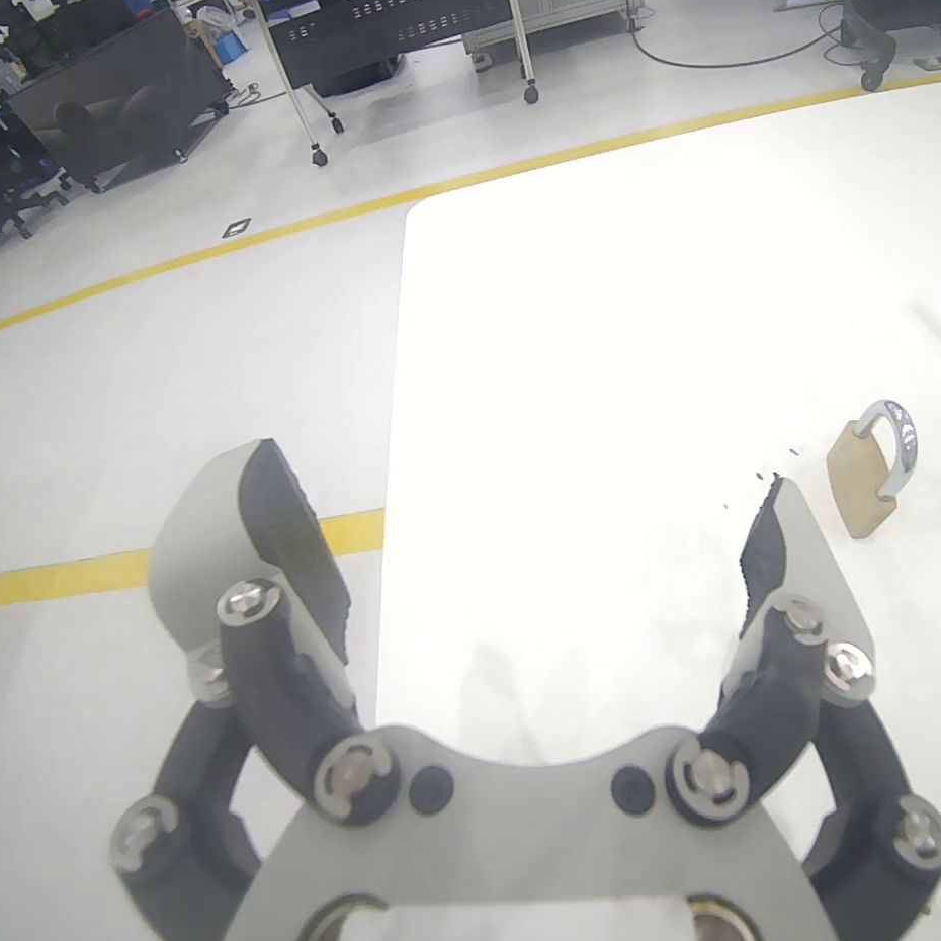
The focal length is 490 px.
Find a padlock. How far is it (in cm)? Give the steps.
Location: (863, 492)
Edge pixels: (831, 449), (904, 484)
Size in the image = sqrt((904 - 831)**2 + (484 - 449)**2) = 81 px
True size ~ 3.6 cm
Depth = focal length * true size / size in the image = 490 * 3.6 / 81 = 21.8 cm
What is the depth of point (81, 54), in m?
2.762
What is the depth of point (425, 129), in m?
2.371
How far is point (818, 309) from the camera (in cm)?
30.2
